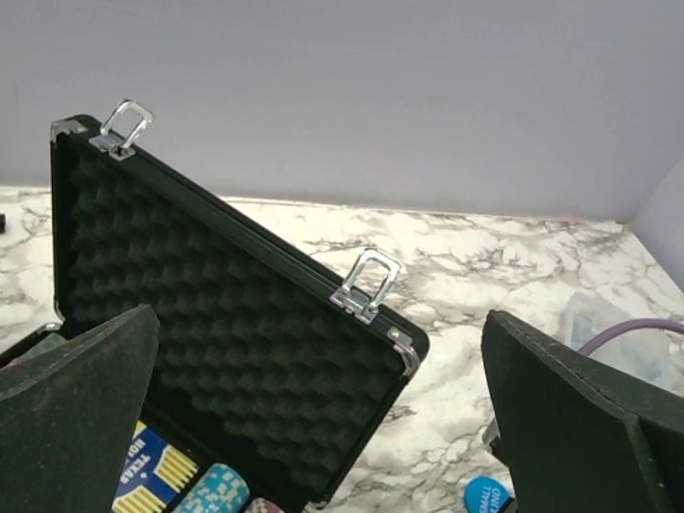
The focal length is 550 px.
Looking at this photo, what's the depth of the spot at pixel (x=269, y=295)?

Seen from the camera, the spot at pixel (x=269, y=295) lies at a depth of 36.3 cm.

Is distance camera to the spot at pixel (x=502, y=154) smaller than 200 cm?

yes

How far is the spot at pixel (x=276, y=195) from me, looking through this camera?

By my estimate, the spot at pixel (x=276, y=195) is 76.1 cm from the camera.

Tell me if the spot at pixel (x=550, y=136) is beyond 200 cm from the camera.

no

